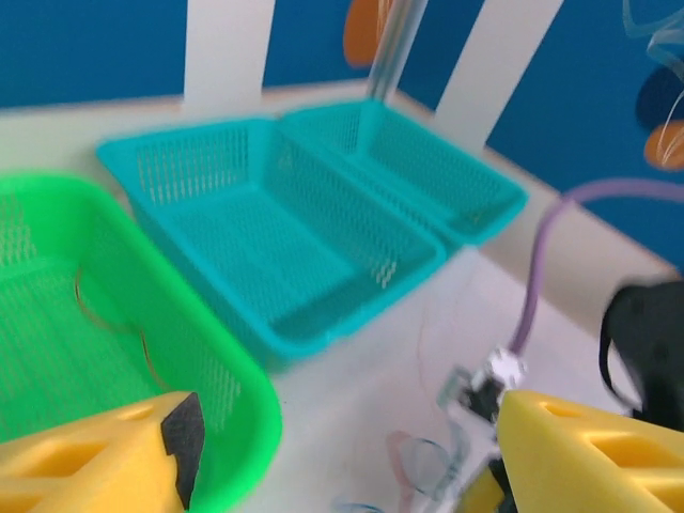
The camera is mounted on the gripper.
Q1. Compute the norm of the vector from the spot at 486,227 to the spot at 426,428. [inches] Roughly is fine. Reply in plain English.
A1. The distance of the spot at 486,227 from the spot at 426,428 is about 11 in.

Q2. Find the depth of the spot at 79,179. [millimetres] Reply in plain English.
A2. Seen from the camera, the spot at 79,179 lies at a depth of 422 mm.

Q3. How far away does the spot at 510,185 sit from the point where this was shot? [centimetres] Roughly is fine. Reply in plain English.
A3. The spot at 510,185 is at a depth of 69 cm.

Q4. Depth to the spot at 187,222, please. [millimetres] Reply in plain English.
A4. The camera is separated from the spot at 187,222 by 550 mm.

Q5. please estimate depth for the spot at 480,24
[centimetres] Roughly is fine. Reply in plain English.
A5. In this image, the depth of the spot at 480,24 is roughly 66 cm.

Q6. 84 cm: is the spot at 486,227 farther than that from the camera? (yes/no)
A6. no

